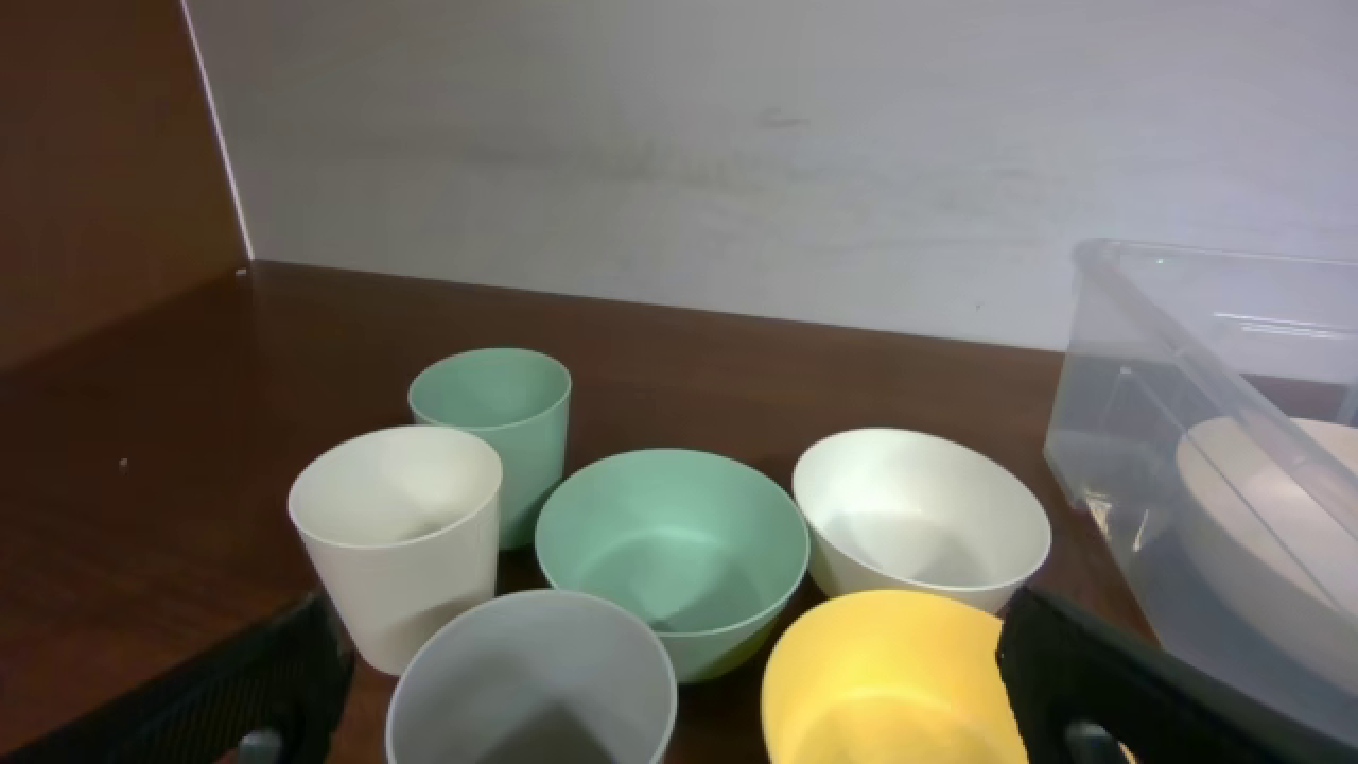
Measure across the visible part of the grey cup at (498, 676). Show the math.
True size: about 7.6 cm
Edge pixels: (404, 676), (673, 676)
Apparent size = 673 - 404 = 269 px
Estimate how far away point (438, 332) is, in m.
0.584
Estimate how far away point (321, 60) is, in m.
0.604
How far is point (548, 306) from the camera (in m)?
0.638
